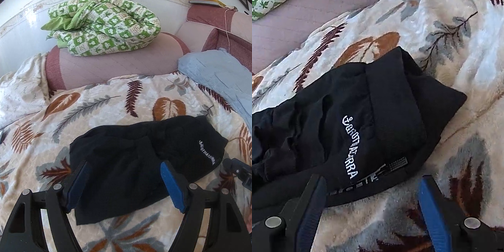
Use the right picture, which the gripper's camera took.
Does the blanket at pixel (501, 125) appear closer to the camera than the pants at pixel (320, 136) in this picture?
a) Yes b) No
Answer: a
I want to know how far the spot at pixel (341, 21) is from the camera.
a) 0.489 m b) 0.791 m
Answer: a
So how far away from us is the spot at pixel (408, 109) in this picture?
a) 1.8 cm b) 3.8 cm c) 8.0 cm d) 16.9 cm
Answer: d
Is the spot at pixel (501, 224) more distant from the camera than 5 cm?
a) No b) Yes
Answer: b
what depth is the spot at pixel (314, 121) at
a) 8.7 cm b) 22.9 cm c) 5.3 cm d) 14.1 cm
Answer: b
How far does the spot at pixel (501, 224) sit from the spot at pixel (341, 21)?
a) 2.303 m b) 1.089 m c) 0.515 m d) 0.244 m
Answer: c
